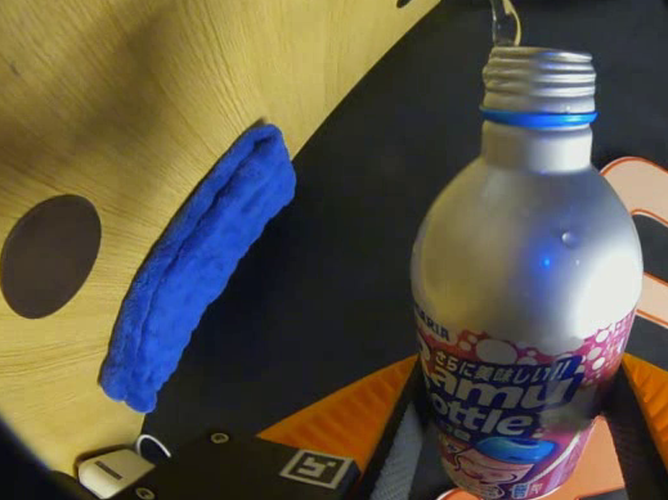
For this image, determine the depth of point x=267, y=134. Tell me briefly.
Estimated at 14.8 inches.
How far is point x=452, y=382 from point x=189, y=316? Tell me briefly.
I'd say 15.1 inches.
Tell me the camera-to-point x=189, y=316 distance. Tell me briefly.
Roughly 17.1 inches from the viewpoint.
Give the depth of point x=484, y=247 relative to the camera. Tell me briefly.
It's about 3.4 inches away.
